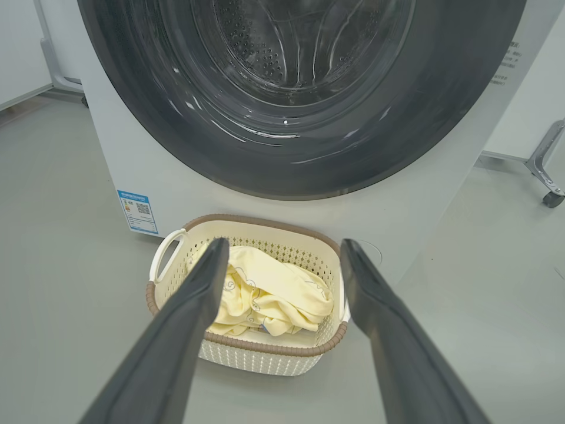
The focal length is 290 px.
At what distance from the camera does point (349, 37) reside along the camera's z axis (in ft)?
1.156

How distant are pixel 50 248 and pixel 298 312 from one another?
1.799 feet

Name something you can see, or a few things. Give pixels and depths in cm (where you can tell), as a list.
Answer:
- small black caster (553, 198): 92.5 cm
- white washing machine (178, 194): 52.7 cm
- laundry basket (262, 360)
- metal frame leg (540, 159): 101.0 cm

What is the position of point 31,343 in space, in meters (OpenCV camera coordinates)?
(-0.411, 0.216, 0.464)

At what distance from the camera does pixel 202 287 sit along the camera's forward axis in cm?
8.5

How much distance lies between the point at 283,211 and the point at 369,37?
288mm

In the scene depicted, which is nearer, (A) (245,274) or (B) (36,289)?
(A) (245,274)

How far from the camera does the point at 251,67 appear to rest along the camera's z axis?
1.352 ft

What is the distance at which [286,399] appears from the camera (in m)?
0.445

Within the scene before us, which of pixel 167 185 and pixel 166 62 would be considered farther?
pixel 167 185

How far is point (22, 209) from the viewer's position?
2.245ft

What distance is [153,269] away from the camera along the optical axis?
16.57 inches

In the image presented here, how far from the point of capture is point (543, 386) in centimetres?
49.1

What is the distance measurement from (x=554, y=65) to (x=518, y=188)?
0.402m

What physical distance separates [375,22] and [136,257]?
23.50 inches

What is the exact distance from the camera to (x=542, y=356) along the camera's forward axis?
0.534m

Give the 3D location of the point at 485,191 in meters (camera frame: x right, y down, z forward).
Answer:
(0.687, -0.070, 0.964)

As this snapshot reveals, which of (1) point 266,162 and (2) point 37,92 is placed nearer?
(1) point 266,162
